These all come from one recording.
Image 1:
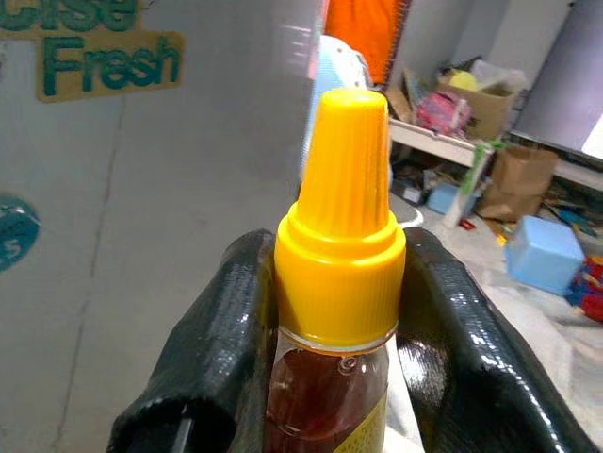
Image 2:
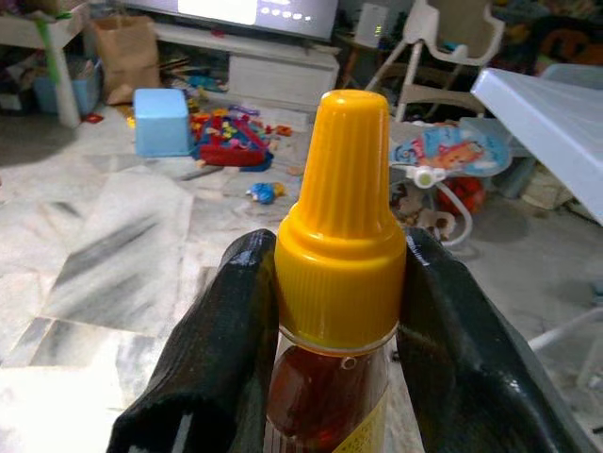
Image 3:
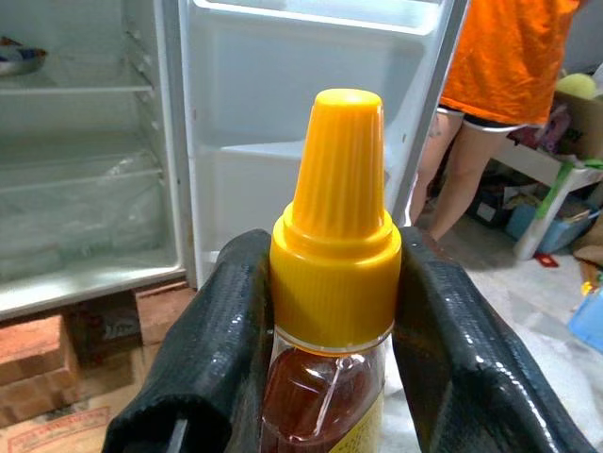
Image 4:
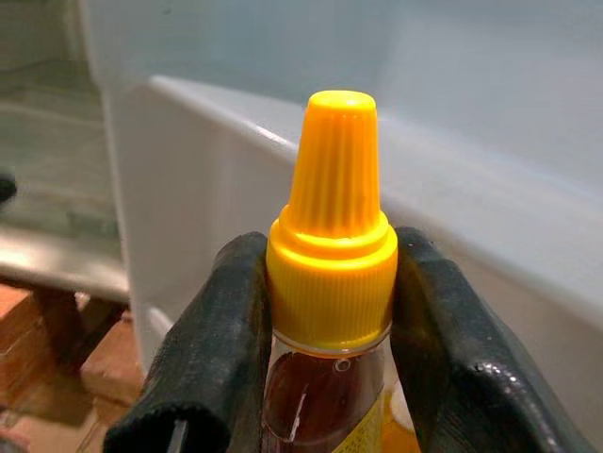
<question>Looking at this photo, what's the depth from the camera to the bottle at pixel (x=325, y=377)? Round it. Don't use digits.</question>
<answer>Eight centimetres.</answer>
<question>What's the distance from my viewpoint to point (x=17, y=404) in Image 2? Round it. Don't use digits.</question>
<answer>Eighty centimetres.</answer>
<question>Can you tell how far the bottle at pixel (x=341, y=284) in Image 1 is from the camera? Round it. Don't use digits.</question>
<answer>Seven centimetres.</answer>
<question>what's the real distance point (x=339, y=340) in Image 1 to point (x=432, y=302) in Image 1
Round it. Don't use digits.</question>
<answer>Two centimetres.</answer>
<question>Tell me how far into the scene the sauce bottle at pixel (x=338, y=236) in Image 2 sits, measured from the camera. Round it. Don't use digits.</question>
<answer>Seven centimetres.</answer>
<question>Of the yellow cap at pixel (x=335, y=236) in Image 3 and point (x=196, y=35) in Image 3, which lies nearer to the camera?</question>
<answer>The yellow cap at pixel (x=335, y=236) in Image 3.</answer>
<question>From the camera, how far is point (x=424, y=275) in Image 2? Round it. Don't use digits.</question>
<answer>Seven centimetres.</answer>
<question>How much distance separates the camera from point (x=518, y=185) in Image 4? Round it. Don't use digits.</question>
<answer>Seventeen centimetres.</answer>
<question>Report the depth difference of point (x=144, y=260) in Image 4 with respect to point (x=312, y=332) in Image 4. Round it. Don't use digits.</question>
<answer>Twenty-six centimetres.</answer>
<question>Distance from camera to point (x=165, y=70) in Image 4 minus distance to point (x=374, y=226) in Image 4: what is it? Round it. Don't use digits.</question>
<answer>Seventeen centimetres.</answer>
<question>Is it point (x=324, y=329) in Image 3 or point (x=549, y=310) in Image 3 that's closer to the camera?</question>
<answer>Point (x=324, y=329) in Image 3.</answer>
